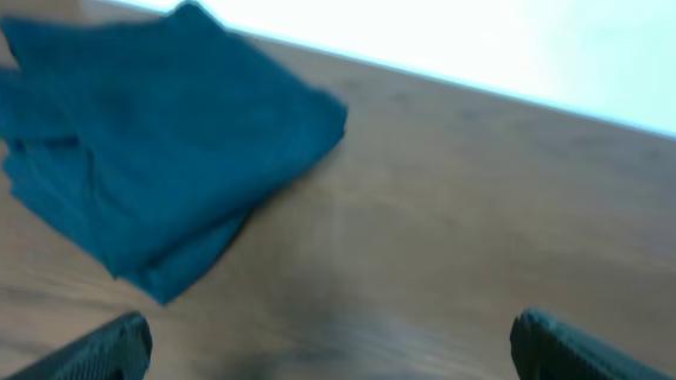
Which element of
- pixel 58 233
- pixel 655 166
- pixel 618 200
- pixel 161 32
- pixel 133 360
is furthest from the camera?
pixel 655 166

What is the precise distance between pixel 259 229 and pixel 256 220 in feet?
0.043

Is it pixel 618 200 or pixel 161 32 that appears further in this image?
pixel 618 200

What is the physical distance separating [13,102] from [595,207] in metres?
0.675

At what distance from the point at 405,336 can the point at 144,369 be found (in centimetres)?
29.9

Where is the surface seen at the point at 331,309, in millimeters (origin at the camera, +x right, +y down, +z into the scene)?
(-6, 112, 360)

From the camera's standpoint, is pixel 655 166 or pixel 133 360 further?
pixel 655 166

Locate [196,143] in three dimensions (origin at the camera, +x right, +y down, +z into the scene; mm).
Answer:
(-127, -42, 342)

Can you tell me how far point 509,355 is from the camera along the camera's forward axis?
0.361m

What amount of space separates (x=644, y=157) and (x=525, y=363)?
74.1 centimetres

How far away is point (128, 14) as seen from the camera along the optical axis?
0.669 m

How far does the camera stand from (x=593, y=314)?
16.19 inches

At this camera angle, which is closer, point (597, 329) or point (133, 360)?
point (133, 360)

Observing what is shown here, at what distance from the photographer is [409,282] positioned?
397 mm

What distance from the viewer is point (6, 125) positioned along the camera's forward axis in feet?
1.046

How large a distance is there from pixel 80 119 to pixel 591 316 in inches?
20.55

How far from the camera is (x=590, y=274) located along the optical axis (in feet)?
1.472

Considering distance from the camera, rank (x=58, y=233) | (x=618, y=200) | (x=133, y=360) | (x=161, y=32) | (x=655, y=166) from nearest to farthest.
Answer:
(x=133, y=360), (x=58, y=233), (x=161, y=32), (x=618, y=200), (x=655, y=166)

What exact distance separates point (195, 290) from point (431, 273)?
237 millimetres

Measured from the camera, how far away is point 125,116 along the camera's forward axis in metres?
0.323

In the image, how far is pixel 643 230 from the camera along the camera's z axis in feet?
1.707

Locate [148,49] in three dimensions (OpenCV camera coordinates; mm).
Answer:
(-196, -146, 396)

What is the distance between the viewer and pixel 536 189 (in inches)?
21.20
